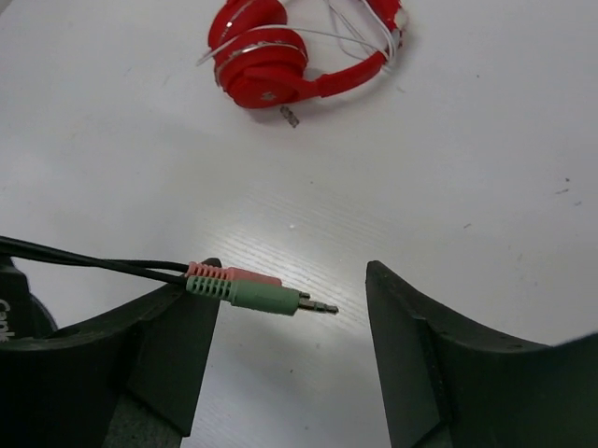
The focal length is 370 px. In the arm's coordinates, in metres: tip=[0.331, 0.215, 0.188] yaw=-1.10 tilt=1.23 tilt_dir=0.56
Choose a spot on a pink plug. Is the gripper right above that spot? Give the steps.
Pink plug: at (198, 270)
Spot straight below the gripper: (352, 312)
Error right in the image ≈ -0.025 m
Error up in the image ≈ -0.007 m, after correcting for the viewing angle (in raw pixels, the point is above the landing spot)
Image right, in the arm's axes = (cos(yaw), sin(yaw)) = (cos(-1.10), sin(-1.10)) = (0.454, -0.891)
Image up, in the arm's axes = (-sin(yaw), cos(yaw)) = (0.891, 0.454)
Move = error right * image right + error up * image up = -0.025 * (0.454, -0.891) + (-0.007) * (0.891, 0.454) = (-0.018, 0.019) m
Target = tip + move = (0.331, 0.215) + (-0.018, 0.019) = (0.313, 0.234) m
Length of the move = sqrt((-0.018)^2 + 0.019^2) = 0.026 m
Lined up (within 0.02 m)? 0.026 >= 0.02, so no
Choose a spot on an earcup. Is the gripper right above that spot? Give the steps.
Earcup: at (278, 50)
Spot straight below the gripper: (352, 312)
Error right in the image ≈ -0.049 m
Error up in the image ≈ 0.222 m
Image right, in the arm's axes = (cos(yaw), sin(yaw)) = (cos(-1.10), sin(-1.10)) = (0.454, -0.891)
Image up, in the arm's axes = (-sin(yaw), cos(yaw)) = (0.891, 0.454)
Move = error right * image right + error up * image up = -0.049 * (0.454, -0.891) + 0.222 * (0.891, 0.454) = (0.176, 0.144) m
Target = tip + move = (0.331, 0.215) + (0.176, 0.144) = (0.507, 0.359) m
Length of the move = sqrt(0.176^2 + 0.144^2) = 0.227 m
Lined up (within 0.02 m)? 0.227 >= 0.02, so no
